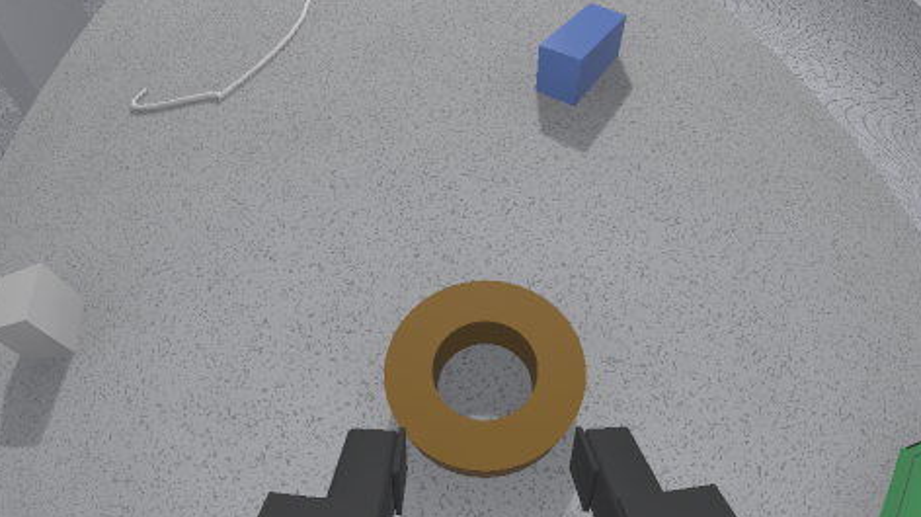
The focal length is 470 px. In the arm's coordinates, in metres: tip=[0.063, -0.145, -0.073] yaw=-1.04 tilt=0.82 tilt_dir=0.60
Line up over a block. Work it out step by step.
Block: pixel (578, 53)
Going straight down, the gripper lands at: (489, 459)
Offset right in the image: about 0.049 m
Offset up in the image: about 0.178 m
Image right, in the arm's axes = (cos(yaw), sin(yaw)) = (cos(-1.04), sin(-1.04)) = (0.506, -0.862)
Image up, in the arm's axes = (-sin(yaw), cos(yaw)) = (0.862, 0.506)
Move = offset right * image right + offset up * image up = 0.049 * (0.506, -0.862) + 0.178 * (0.862, 0.506) = (0.178, 0.048) m
Target = tip + move = (0.063, -0.145) + (0.178, 0.048) = (0.241, -0.097) m
Length of the move = sqrt(0.178^2 + 0.048^2) = 0.184 m
Lined up already (within 0.02 m)? 0.184 >= 0.02, so no
